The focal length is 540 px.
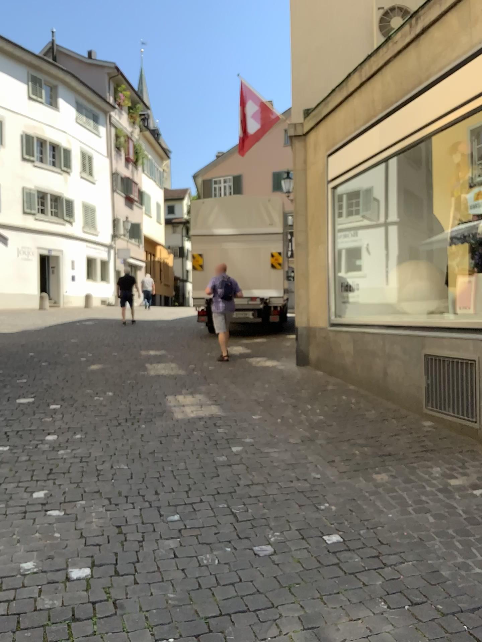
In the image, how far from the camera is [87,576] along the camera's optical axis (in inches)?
100

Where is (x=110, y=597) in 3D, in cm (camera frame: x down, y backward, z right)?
(123, -239, -58)

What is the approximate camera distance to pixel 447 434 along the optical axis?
15.7 ft

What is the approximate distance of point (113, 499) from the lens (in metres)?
3.44

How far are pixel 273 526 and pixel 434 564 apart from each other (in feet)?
2.89

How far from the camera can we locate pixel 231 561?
273cm

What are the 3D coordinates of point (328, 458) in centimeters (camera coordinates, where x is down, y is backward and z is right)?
(109, -422, 68)

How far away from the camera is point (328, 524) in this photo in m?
3.16

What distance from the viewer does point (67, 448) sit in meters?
4.39

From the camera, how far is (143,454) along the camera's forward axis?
4.32m

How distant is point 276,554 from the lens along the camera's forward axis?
2812mm

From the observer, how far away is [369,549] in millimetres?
2871

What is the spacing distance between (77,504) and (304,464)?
1676 mm

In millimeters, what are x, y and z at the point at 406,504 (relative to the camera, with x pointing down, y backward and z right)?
(1179, -3434, 1048)
